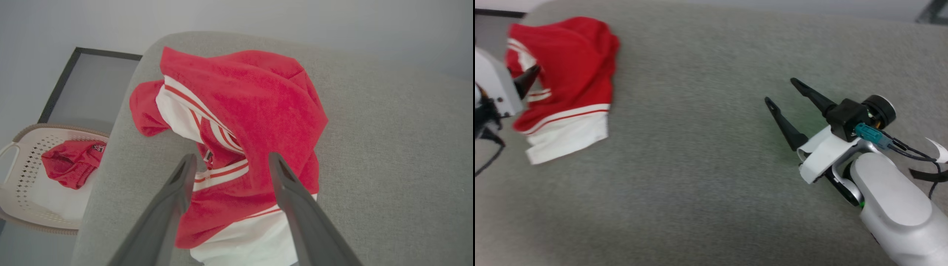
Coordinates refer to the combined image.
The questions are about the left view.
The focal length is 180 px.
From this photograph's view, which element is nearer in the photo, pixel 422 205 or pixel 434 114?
pixel 422 205

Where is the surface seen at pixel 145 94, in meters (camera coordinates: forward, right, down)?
(0.250, -0.122, -0.045)

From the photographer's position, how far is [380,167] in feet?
0.751

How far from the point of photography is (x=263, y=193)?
162 millimetres

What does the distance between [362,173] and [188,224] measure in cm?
21.3

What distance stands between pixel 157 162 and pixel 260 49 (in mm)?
239

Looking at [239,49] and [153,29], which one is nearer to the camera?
[239,49]

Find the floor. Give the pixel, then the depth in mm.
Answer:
(93, 89), 690 mm

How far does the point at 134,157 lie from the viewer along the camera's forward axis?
236 millimetres

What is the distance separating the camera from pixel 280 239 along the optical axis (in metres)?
0.189

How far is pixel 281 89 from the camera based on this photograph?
182mm

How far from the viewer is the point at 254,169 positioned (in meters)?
0.158

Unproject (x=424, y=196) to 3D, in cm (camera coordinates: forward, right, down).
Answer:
(21.7, 24.0, 8.8)

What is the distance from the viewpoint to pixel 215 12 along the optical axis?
48.2cm

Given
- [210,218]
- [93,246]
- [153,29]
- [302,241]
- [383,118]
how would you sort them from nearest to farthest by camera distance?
[302,241], [210,218], [93,246], [383,118], [153,29]

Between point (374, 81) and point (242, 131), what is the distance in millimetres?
260

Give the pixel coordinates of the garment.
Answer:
(251, 111)

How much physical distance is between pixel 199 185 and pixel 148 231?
118 millimetres

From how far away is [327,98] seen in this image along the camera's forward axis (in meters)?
0.267

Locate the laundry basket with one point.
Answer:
(63,126)
